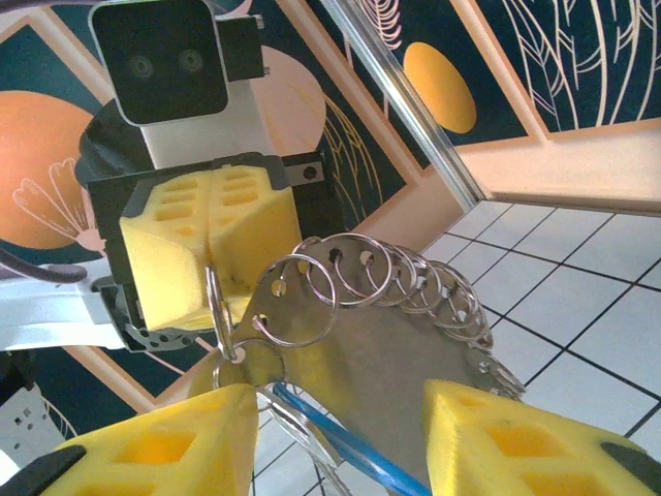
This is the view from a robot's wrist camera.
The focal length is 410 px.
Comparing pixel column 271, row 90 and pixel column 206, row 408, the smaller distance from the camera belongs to pixel column 206, row 408.
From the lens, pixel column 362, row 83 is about 77.8 centimeters away.
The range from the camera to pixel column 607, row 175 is 52.1 centimeters.
